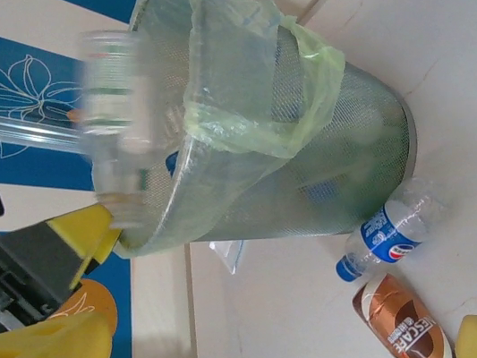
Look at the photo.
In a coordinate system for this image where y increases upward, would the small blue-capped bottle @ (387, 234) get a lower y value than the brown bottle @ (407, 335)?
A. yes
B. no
B
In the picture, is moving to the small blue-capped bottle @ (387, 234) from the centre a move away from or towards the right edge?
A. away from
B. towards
B
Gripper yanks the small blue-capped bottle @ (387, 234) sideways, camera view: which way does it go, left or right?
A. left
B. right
A
